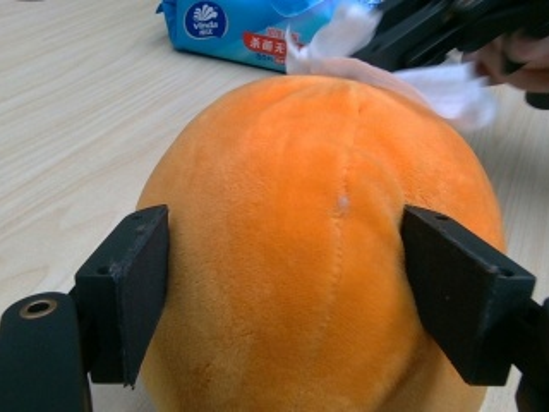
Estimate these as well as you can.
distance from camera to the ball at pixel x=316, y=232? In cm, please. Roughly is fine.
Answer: 8
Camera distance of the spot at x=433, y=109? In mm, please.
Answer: 132
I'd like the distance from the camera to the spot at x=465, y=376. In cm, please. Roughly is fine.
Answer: 7
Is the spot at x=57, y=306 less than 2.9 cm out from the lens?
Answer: no
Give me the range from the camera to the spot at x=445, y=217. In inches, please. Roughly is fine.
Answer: 3
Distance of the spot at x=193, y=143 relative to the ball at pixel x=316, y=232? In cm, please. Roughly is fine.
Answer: 4
